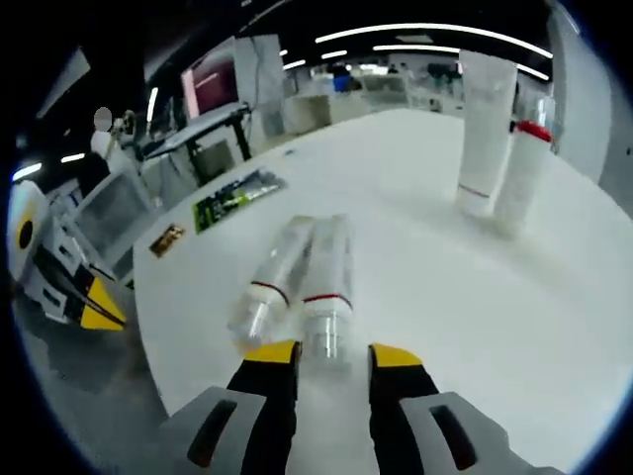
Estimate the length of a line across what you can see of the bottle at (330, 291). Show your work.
True size ≈ 3.3 cm
Edges: (302, 291), (351, 291)
Apparent size = 351 - 302 = 49 px
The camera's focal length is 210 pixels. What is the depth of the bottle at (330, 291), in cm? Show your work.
Depth = focal length × true size / apparent size = 210 × 3.3 / 49 = 14.1 cm
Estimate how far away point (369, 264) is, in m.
0.178
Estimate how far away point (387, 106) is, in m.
1.498
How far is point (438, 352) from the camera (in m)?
0.114
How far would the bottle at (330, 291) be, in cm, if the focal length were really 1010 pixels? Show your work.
Depth = focal length × true size / apparent size = 1010 × 3.3 / 49 = 68.0 cm
